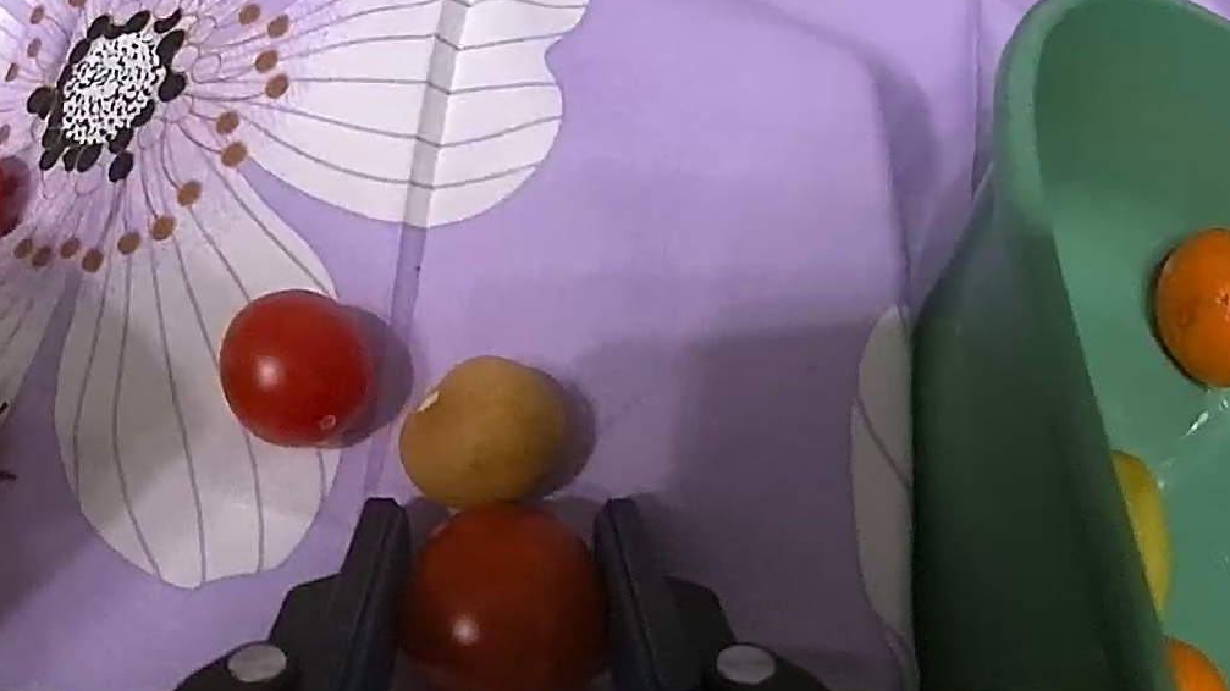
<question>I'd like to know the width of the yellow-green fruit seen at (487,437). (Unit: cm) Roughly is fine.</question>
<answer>3 centimetres.</answer>
